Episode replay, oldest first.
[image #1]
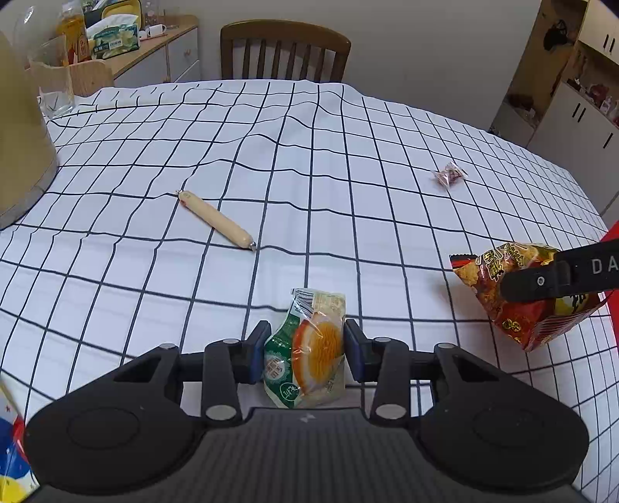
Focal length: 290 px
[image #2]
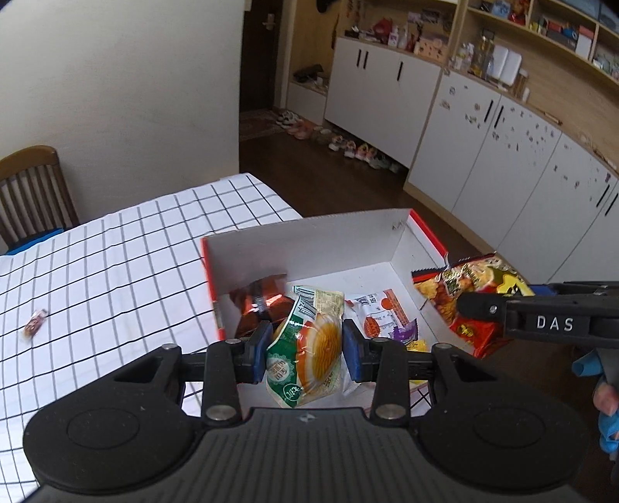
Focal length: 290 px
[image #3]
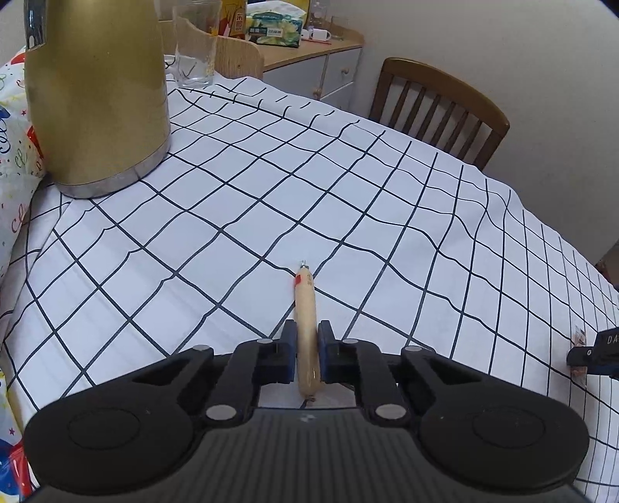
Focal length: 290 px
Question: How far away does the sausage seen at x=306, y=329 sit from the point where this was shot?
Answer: 5.4 inches.

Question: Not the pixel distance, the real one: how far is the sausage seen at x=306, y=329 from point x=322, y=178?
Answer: 6.5 inches.

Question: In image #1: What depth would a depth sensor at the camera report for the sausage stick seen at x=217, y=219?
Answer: 8.3 inches.

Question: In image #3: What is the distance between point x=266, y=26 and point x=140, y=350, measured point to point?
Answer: 25.3 inches.

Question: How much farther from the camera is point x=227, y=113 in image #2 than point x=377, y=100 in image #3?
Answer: 9.3 inches.

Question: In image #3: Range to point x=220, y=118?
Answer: 12.1 inches.

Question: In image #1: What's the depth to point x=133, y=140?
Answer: 10.7 inches.

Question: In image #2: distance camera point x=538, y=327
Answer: 4.0 inches.

